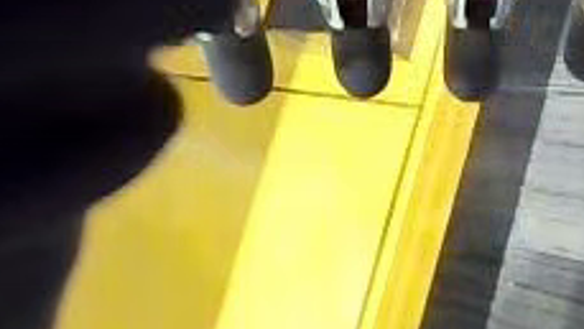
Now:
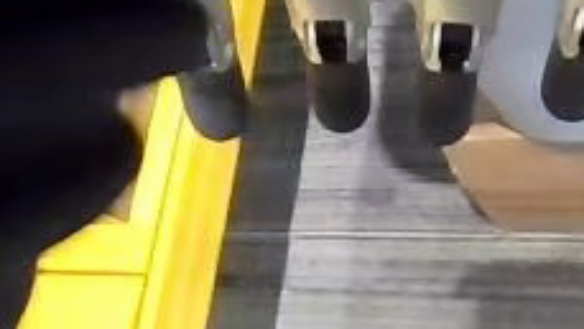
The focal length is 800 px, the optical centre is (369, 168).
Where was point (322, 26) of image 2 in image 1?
moved
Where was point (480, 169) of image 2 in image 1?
out of view
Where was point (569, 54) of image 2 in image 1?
moved
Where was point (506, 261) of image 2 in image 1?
out of view
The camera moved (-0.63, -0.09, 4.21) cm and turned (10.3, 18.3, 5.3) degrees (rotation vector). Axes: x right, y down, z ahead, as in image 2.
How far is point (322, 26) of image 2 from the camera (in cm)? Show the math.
Match in image 1: it moved, so can't triangulate
Depth: about 19.2 cm
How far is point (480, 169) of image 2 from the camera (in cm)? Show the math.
Match in image 1: out of view, so can't triangulate
Depth: about 52.9 cm
